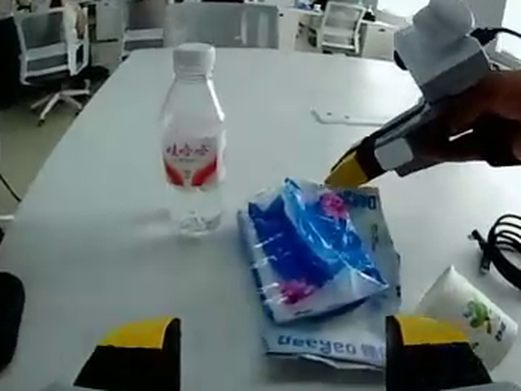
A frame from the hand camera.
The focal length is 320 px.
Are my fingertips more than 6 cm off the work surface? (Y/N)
Y
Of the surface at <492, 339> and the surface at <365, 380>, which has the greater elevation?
surface at <492, 339>
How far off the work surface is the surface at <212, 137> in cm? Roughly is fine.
11
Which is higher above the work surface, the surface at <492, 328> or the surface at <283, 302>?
surface at <492, 328>
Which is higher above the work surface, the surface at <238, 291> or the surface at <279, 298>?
surface at <279, 298>
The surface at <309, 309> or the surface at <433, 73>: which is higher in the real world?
surface at <433, 73>
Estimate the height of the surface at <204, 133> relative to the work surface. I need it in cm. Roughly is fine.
11
